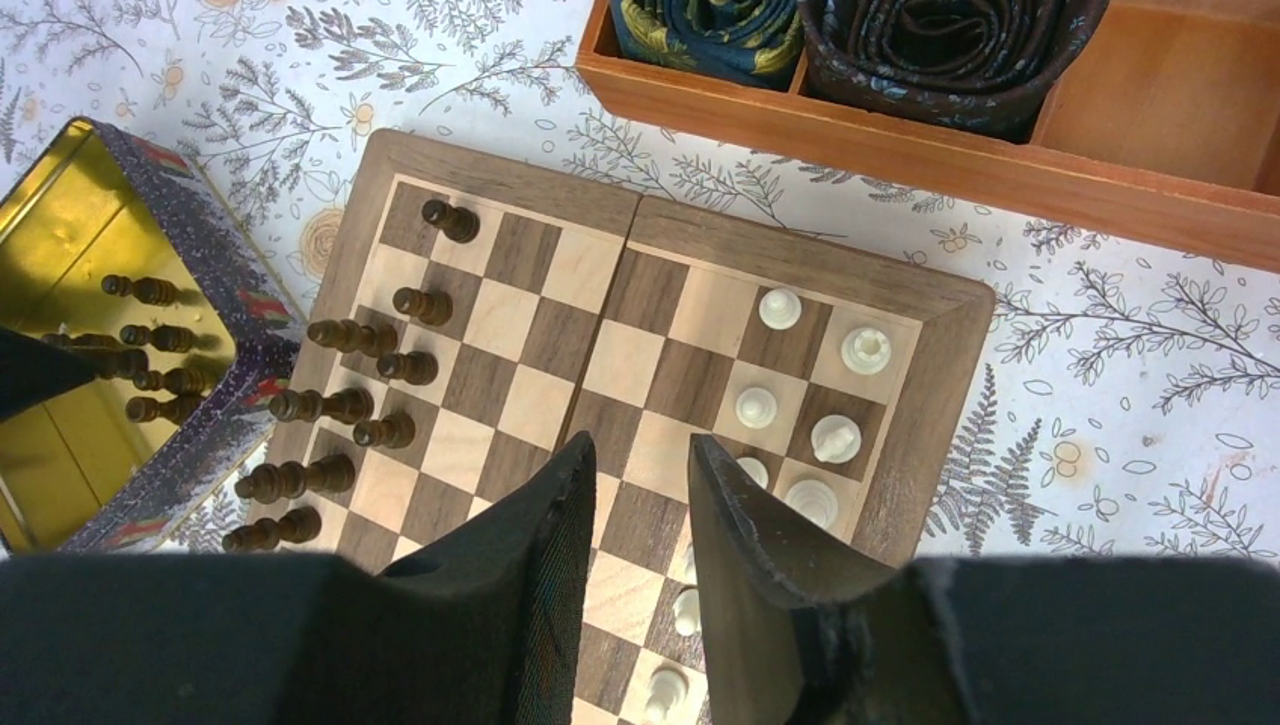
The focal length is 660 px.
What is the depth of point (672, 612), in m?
0.260
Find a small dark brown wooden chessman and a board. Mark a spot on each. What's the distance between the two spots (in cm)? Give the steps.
Small dark brown wooden chessman: pixel (455, 219), depth ≈ 28.1 cm
Board: pixel (606, 339), depth ≈ 27.3 cm
Gap across the image ≈ 8.4 cm
Depth gap = 28.1 - 27.3 = 0.8 cm
Total distance = √(gap across the image² + depth gap²) = √(8.4² + 0.8²) = 8.4 cm
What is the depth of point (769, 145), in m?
0.277
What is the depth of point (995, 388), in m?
0.257
